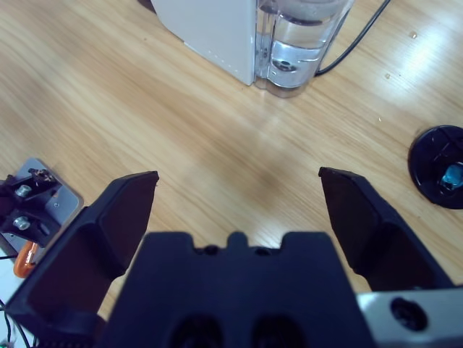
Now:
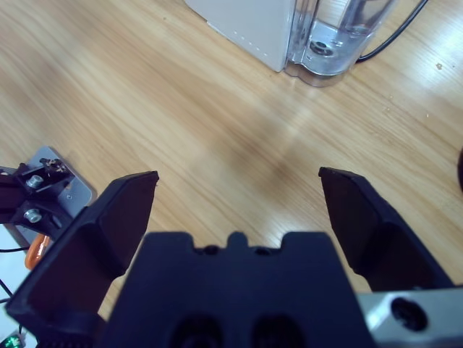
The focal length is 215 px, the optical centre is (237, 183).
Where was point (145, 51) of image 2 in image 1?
[127, 68]
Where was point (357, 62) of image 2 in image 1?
[315, 75]
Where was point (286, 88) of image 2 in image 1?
[257, 99]
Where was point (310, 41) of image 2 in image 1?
[273, 59]
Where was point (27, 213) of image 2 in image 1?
[16, 221]
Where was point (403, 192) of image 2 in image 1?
hidden
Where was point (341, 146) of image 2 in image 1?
[306, 148]
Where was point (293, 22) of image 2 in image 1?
[256, 42]
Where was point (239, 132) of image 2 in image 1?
[217, 138]
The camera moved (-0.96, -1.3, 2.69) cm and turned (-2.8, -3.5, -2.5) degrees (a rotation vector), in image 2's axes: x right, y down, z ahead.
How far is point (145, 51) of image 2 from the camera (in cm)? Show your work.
In image 1: (127, 68)
Lens distortion: small
Without the rotation = (127, 68) rotated by (2.8, 3.5, 2.5) degrees = (146, 53)
Disparity in y = 53 - 51 = 2 px, too small to triangulate
Estimated depth ≈ 29.8 cm
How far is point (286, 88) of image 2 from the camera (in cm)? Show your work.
In image 1: (257, 99)
Lens distortion: small
Without the rotation = (257, 99) rotated by (2.8, 3.5, 2.5) degrees = (275, 87)
Disparity in x = 275 - 286 = -11 px
Pixels from centre = 275 - 237 = 38 px
Depth = (focal length · move right - pixels from centre · move ahead) / disparity = (215 · (-0.96) - 38 · 2.69) / (-11) = (-206.4 - 102.22) / (-11) = -308.62 / (-11) = 28.1 cm
